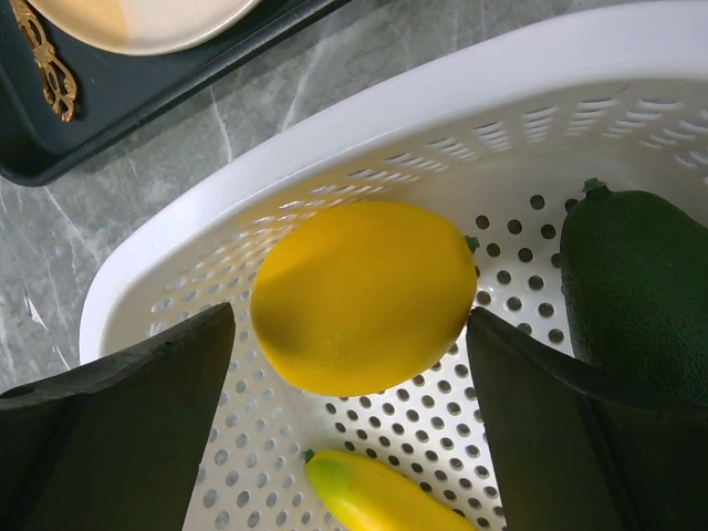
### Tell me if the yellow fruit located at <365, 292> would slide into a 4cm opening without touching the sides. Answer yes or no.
no

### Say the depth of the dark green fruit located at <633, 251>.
The camera is 11.9cm from the dark green fruit located at <633, 251>.

